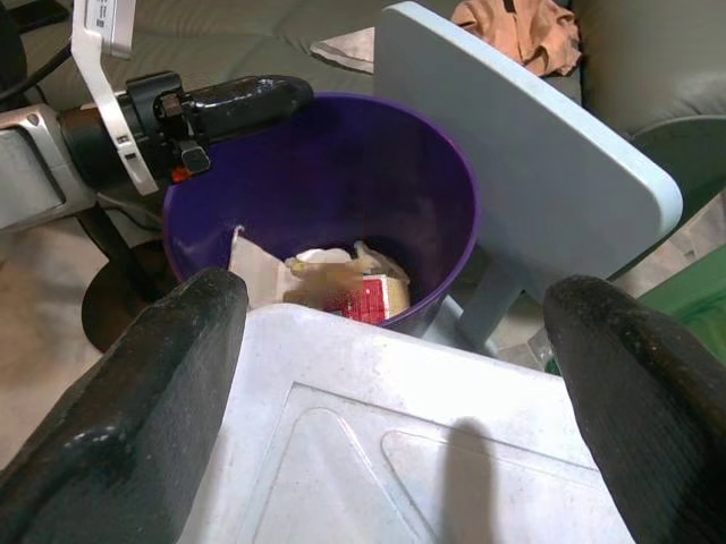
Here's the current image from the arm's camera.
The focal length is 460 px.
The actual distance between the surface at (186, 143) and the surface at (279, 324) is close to 14.6 centimeters.
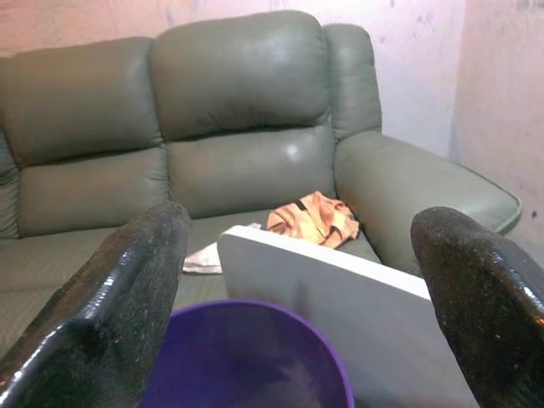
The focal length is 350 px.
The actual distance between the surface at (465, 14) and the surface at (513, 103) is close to 39.5 centimeters.
